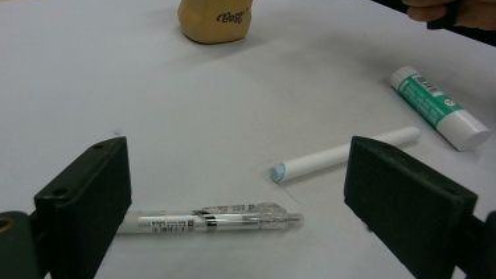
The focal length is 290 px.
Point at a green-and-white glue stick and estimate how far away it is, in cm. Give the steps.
Pixel: (442, 106)
Endpoints: (397, 70), (478, 145)
Span in pixels = sqrt((478 - 397)^2 + (145 - 70)^2) = 110 px
Physical span ≈ 9.8 cm
Distance from the camera = focal length * physical span / span in pixels = 290 * 9.8 / 110 = 25.8 cm
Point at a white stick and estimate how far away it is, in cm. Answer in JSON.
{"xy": [340, 154], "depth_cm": 21.2}
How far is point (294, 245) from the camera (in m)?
0.17
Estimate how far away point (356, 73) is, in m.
0.32
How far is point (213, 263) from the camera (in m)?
0.15
